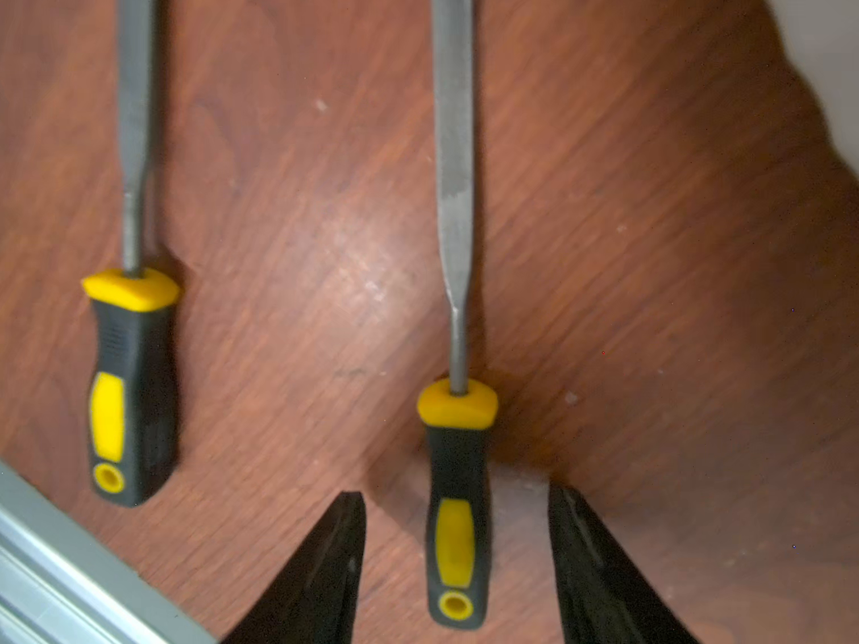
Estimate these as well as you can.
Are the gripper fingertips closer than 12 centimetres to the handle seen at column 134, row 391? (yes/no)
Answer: Yes.
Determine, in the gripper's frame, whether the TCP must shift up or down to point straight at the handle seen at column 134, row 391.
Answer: Up.
